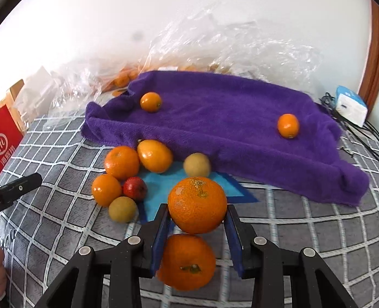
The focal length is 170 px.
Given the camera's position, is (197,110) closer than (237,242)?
No

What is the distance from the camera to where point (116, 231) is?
12.9 centimetres

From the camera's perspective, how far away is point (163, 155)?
6.56 inches

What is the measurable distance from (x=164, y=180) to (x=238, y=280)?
0.390ft

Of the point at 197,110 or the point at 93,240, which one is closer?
the point at 93,240

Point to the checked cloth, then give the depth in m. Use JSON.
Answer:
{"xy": [289, 242], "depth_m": 0.113}

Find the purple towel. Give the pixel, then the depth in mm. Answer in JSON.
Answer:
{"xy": [221, 116], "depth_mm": 245}

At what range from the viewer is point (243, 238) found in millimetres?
74

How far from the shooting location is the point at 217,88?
1.007ft

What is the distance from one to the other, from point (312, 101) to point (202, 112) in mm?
204

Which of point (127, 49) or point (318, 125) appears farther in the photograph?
point (127, 49)

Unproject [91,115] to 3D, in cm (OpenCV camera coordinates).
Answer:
(-13.8, -5.6, 20.5)

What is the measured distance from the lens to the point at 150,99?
24.7 cm

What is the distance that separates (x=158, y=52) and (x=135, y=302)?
0.454m

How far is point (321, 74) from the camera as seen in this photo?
347 millimetres

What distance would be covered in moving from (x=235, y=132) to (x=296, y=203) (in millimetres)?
119

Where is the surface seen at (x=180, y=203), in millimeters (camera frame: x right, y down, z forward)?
(-6, 30, 100)

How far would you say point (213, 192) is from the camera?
104 millimetres

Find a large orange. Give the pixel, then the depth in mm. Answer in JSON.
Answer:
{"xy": [197, 204], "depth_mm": 98}

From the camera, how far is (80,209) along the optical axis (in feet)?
0.471
